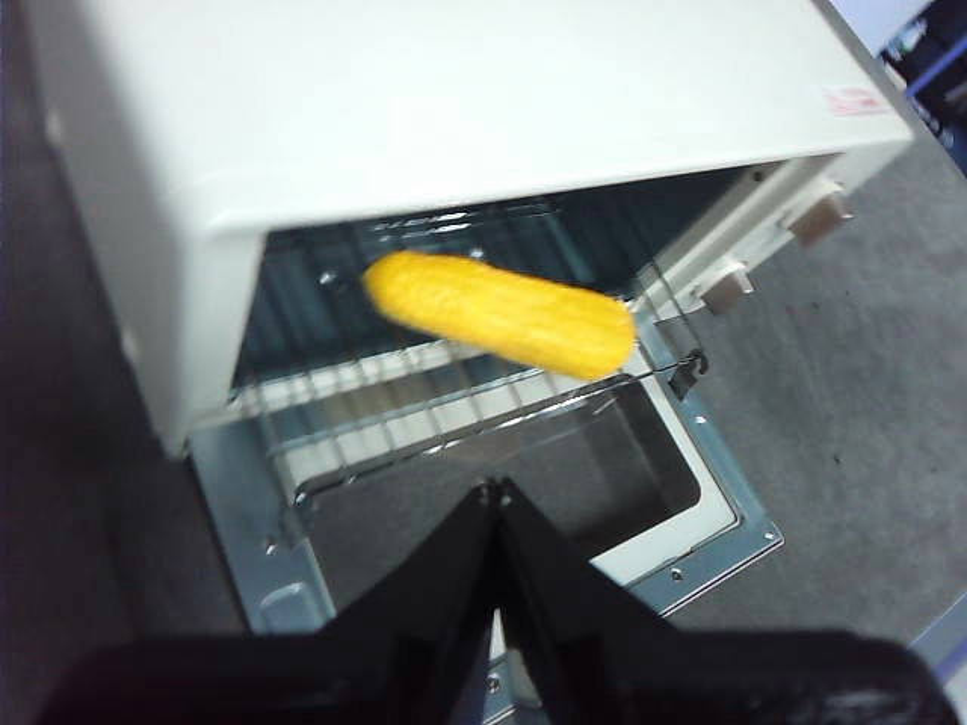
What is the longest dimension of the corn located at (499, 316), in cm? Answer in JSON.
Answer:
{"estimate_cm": 13}
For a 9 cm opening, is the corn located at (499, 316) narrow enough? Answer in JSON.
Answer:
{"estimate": true}
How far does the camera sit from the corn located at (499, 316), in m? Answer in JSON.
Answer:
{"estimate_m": 0.28}
